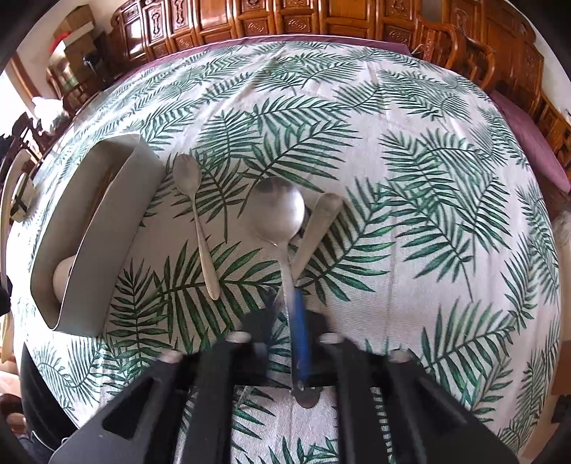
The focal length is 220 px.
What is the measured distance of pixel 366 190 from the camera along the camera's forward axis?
17.3 centimetres

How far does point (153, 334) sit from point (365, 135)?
27.1 cm

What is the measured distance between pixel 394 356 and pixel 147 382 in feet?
0.304

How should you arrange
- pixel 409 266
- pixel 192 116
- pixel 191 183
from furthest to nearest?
1. pixel 192 116
2. pixel 191 183
3. pixel 409 266

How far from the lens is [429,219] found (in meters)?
0.156

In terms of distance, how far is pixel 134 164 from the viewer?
0.516 ft

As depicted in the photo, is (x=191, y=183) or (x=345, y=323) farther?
(x=191, y=183)

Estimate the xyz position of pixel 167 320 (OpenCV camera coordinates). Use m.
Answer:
(-0.090, 0.062, 0.146)

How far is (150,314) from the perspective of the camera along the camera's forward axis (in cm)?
14.9

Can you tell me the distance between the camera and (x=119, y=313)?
150 mm

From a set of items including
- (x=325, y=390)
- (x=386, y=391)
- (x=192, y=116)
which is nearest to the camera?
(x=386, y=391)

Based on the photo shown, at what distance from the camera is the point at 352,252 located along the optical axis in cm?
15.3

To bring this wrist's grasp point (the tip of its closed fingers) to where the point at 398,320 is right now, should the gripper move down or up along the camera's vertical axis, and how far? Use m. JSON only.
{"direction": "down", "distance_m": 0.018}

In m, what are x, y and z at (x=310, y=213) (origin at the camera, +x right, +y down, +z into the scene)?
(0.020, -0.021, 0.169)

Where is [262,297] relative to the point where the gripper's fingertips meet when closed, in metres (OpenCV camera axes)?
(-0.016, 0.002, 0.018)

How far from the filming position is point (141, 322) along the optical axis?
146 mm

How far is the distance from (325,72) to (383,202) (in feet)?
0.845

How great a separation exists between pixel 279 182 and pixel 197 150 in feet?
0.410

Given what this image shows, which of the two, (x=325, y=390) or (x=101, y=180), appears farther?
(x=101, y=180)

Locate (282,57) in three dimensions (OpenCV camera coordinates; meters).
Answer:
(-0.003, -0.349, 0.311)

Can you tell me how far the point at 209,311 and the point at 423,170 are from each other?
0.747 feet

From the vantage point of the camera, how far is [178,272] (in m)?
0.161

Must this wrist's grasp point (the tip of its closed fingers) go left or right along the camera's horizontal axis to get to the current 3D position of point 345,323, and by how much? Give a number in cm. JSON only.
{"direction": "right", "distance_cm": 3.9}

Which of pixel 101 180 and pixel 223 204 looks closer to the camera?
pixel 223 204

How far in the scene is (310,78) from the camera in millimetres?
262

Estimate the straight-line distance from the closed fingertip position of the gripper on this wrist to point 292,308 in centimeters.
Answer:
0.7
